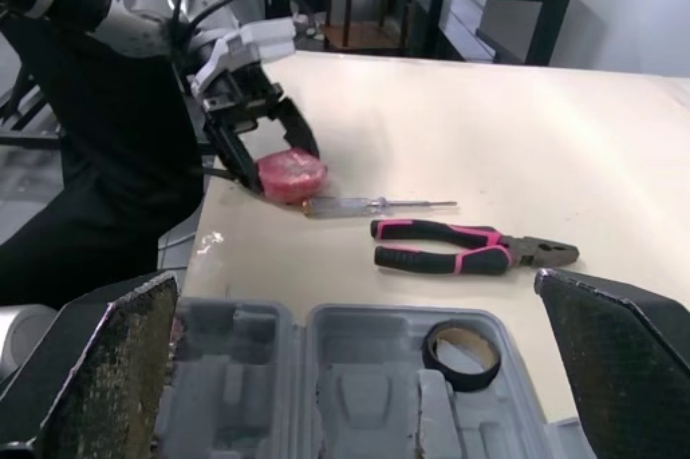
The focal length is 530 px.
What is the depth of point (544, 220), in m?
0.43
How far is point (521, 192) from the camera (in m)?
0.47
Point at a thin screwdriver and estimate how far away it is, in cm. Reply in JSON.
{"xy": [318, 208], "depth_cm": 41.7}
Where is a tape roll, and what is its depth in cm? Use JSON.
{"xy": [458, 336], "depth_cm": 31.4}
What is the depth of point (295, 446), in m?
0.26
